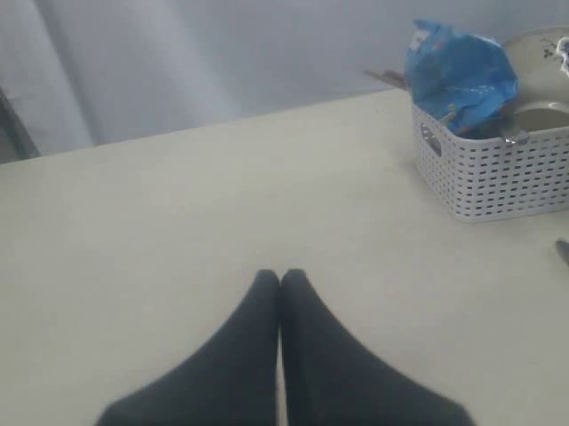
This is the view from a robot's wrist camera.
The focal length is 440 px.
Pick the nearer of the spot at pixel (326, 355) and the spot at pixel (268, 136).
The spot at pixel (326, 355)
How far is the spot at pixel (324, 248) from where the picture was taken?
42.1 centimetres
Tell me how far it is between the spot at pixel (268, 136) and the spot at pixel (122, 395).
42.0 centimetres
How far does the camera sit from the spot at pixel (107, 313)?
38.8 centimetres
In this picture, how far from the camera is the spot at pixel (483, 353)?
30.4 centimetres
Distance, the spot at pixel (369, 339) to the spot at pixel (483, 353)?
7.7 centimetres
What distance is the spot at pixel (122, 395) from the camera at?
31.7 centimetres
What's the depth to the spot at pixel (369, 339)?
32.6 centimetres
